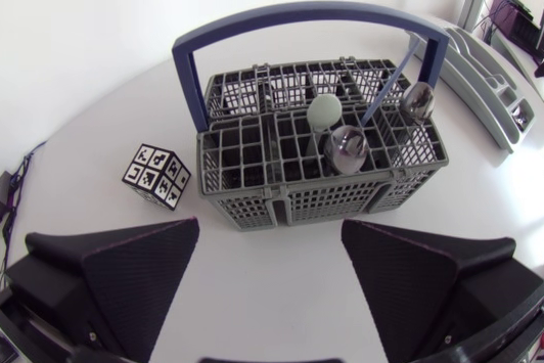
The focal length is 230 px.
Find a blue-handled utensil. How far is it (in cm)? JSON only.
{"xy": [375, 104], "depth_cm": 17.9}
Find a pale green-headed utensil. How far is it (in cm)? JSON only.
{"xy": [323, 105], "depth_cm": 14.6}
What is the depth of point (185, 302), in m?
0.232
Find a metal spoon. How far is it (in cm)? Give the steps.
Position in the image: (347, 148)
Opposite edges: (328, 159), (366, 140)
Size in the image = √((366 − 328)² + (159 − 140)²) = 42 px
Real size ≈ 3.0 cm
Depth = focal length × real size / size in the image = 230 × 3.0 / 42 = 16.4 cm
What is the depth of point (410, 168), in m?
0.162
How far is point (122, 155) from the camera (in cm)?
35.5
